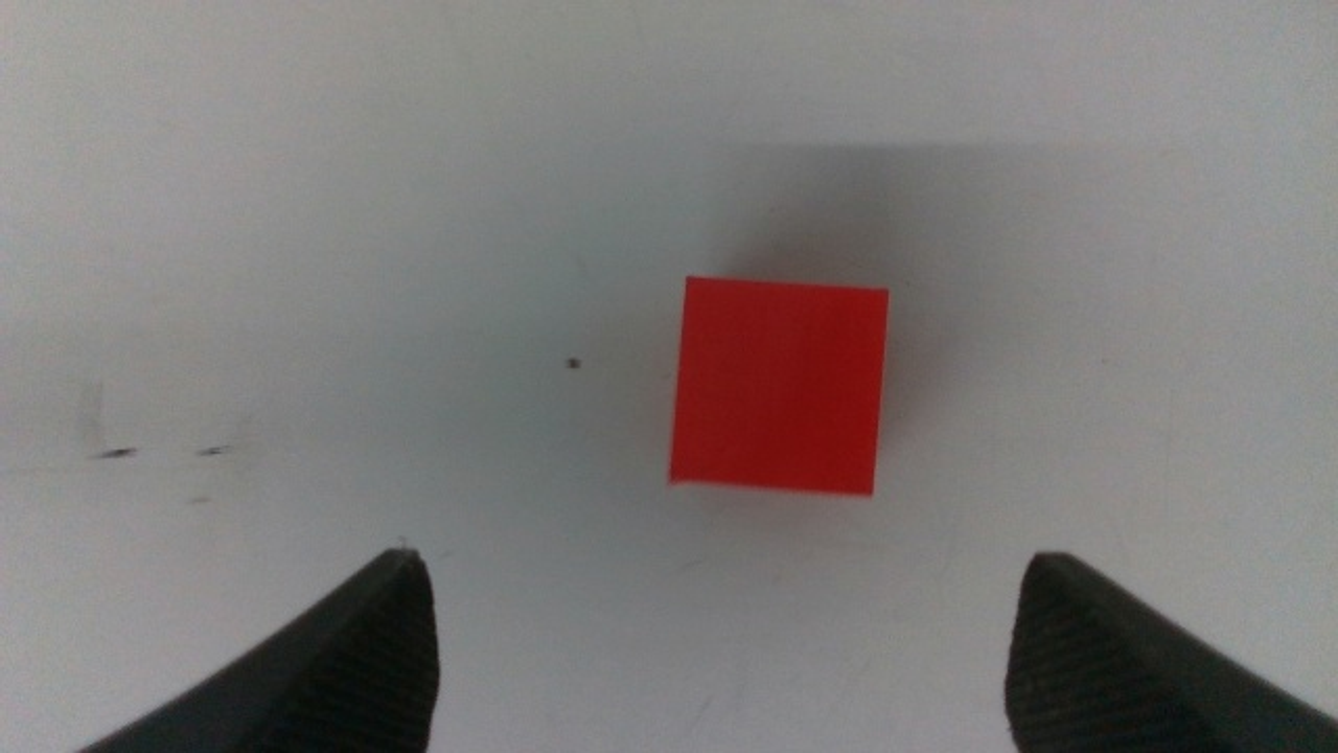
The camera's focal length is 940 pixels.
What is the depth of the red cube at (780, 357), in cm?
22.3
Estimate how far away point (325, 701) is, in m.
0.09
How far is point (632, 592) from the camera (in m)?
0.29
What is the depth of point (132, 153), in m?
0.30
